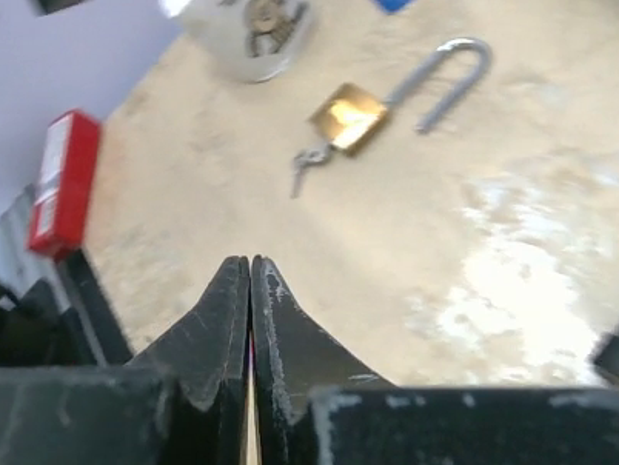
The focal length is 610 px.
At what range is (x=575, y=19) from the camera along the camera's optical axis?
1.357ft

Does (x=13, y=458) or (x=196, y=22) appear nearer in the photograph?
(x=13, y=458)

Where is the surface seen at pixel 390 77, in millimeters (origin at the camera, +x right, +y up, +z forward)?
(64, 125, 488)

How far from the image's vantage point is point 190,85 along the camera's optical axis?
667 millimetres

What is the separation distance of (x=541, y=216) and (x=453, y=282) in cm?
6.3

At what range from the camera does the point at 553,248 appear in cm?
34.9

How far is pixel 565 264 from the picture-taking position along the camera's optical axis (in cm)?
34.2

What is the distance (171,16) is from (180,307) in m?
0.258

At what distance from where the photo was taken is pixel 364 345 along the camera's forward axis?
1.273 ft

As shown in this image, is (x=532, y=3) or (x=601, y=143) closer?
(x=601, y=143)

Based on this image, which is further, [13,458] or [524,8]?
[524,8]

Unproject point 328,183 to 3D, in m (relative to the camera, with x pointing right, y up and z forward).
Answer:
(0.014, 0.038, 0.471)

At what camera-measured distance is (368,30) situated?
53.2 cm

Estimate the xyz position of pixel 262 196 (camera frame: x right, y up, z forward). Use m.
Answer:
(-0.040, 0.031, 0.509)

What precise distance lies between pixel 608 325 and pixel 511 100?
0.543 ft

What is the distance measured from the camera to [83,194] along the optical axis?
26.27 inches

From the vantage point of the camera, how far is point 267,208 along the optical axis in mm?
497

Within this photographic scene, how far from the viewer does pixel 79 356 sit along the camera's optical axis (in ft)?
1.766

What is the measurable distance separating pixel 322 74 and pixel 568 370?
1.079ft

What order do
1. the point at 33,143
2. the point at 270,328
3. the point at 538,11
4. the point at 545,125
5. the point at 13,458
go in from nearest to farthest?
the point at 13,458
the point at 270,328
the point at 545,125
the point at 538,11
the point at 33,143

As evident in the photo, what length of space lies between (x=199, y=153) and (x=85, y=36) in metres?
0.260

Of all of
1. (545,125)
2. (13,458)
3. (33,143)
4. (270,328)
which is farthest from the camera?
(33,143)

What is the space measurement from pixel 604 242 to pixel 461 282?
7.9 centimetres
